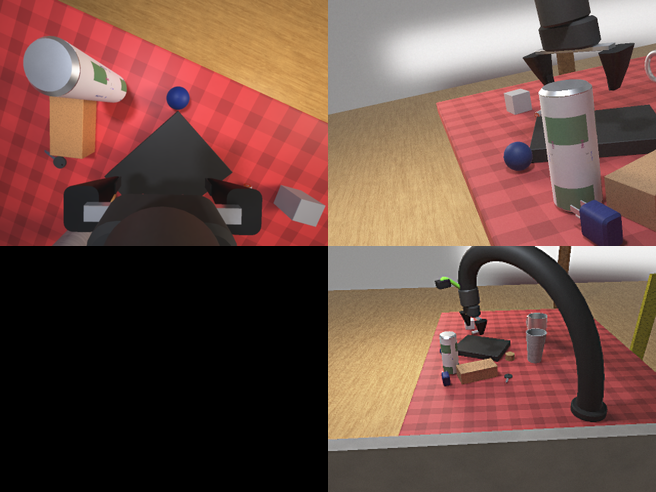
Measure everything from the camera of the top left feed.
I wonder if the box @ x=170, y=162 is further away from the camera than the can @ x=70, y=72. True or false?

true

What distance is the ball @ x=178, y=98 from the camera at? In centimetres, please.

about 20.3cm

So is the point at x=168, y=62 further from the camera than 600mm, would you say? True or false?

false

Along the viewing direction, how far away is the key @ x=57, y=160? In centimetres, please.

about 26.5cm

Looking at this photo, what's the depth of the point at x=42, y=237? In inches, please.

about 11.5in

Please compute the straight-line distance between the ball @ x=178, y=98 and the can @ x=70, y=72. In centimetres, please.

about 13.8cm

